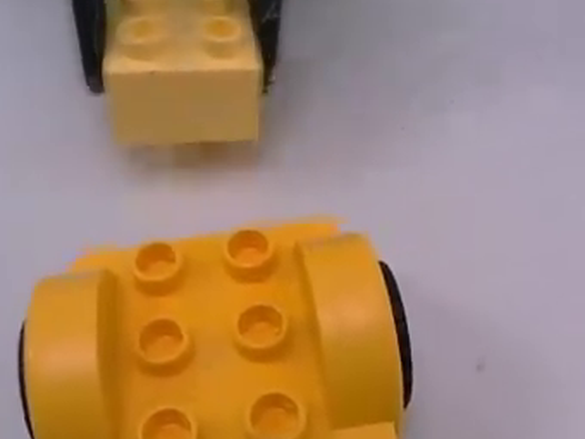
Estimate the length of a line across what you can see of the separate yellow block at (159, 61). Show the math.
Actual size ≈ 3.2 cm
Endpoints: (104, 61), (260, 61)
Apparent size = 260 − 104 = 156 px
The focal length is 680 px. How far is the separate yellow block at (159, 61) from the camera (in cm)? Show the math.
Depth = focal length × actual size ÷ apparent size = 680 × 3.2 ÷ 156 = 13.9 cm
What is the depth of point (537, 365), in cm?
12.8
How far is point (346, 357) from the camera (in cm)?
10.1
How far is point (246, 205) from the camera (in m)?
0.16
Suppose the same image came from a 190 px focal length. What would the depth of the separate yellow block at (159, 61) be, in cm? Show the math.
Depth = focal length × actual size ÷ apparent size = 190 × 3.2 ÷ 156 = 3.9 cm
